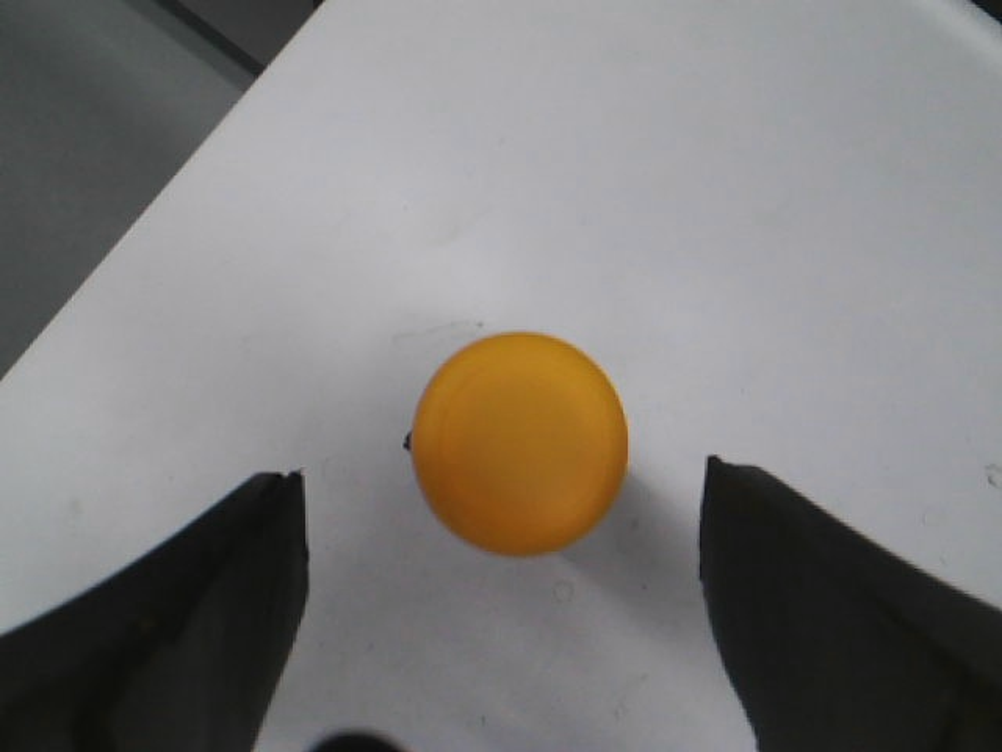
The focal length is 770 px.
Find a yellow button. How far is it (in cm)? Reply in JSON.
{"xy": [520, 422], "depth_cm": 13.4}
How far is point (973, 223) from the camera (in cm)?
22.9
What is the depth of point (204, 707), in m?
0.082
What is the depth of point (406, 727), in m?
0.195
